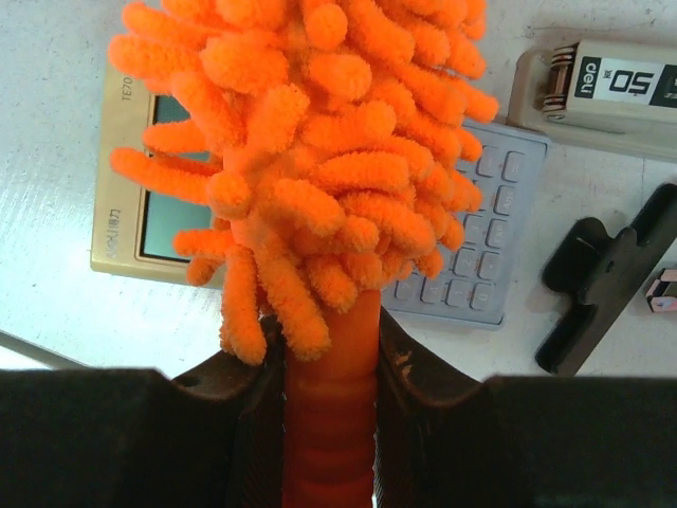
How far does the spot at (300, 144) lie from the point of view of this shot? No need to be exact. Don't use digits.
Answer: eighty-four millimetres
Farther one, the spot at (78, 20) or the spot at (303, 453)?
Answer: the spot at (78, 20)
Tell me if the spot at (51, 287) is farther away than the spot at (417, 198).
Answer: yes
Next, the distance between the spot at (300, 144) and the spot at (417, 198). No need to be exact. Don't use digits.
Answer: thirty millimetres
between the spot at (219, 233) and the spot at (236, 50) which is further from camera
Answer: the spot at (219, 233)
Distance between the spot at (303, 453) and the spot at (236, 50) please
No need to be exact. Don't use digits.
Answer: eighty-eight millimetres
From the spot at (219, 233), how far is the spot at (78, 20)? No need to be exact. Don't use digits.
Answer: one hundred seven millimetres
